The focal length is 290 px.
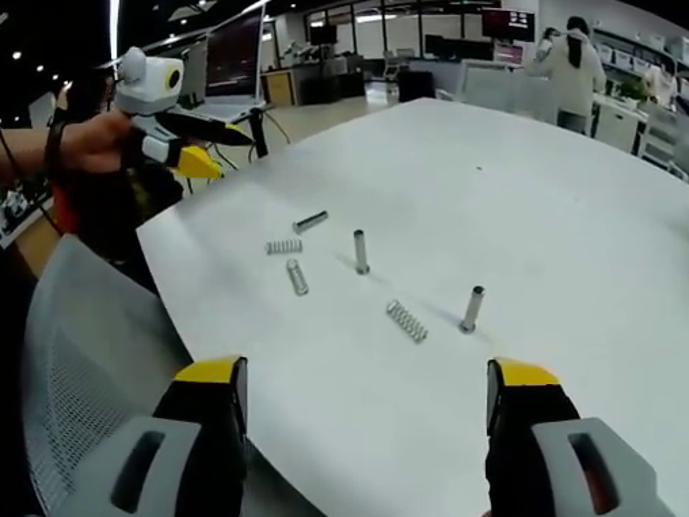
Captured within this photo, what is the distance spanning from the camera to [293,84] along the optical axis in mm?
4416

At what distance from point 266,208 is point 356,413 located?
38.2cm

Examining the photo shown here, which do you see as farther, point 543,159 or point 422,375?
point 543,159

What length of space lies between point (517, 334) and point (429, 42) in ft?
18.69

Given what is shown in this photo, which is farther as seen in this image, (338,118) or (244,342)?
(338,118)

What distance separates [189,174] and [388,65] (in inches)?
221.49

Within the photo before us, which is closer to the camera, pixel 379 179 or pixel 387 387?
pixel 387 387

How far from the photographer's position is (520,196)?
436mm

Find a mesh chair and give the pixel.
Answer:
(91, 353)

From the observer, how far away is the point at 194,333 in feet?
0.99

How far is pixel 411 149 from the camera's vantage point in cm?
62.6

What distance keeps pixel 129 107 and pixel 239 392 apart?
0.32 m

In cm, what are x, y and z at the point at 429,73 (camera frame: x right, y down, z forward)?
(133.9, -295.7, 378.5)

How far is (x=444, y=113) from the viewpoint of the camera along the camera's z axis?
0.88 metres

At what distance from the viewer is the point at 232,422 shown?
65mm

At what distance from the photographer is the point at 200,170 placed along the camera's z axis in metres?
0.23

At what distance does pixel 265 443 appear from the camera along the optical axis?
206mm

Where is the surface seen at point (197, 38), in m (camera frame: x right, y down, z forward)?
(-3.331, -4.674, 4.267)
